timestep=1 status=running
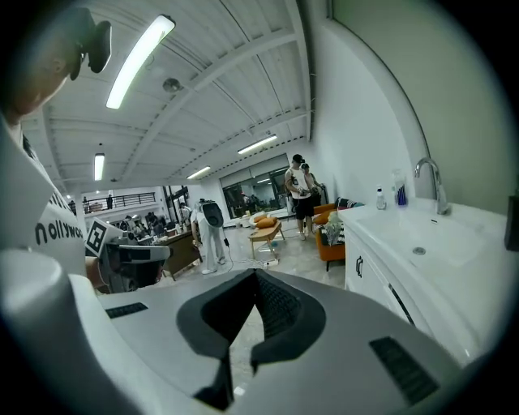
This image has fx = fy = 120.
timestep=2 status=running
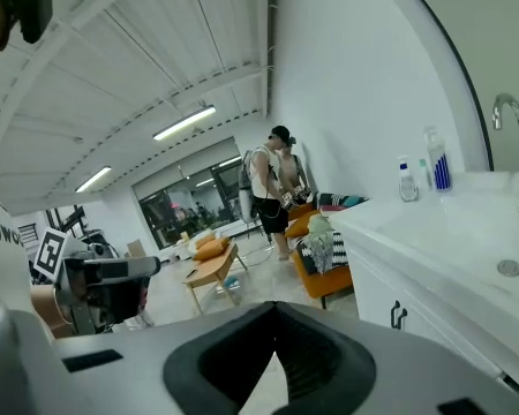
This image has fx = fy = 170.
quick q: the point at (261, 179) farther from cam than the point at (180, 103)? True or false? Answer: False.
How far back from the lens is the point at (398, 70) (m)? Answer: 0.49 m.
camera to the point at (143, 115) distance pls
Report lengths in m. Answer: 2.48 m.
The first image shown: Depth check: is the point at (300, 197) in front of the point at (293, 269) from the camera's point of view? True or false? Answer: False.
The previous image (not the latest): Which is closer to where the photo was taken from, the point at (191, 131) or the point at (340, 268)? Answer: The point at (340, 268).
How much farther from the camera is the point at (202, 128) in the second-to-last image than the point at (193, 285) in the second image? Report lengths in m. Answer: 0.78 m.
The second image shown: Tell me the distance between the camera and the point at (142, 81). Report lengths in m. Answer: 1.78 m.
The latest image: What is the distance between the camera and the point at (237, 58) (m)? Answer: 2.07 m.
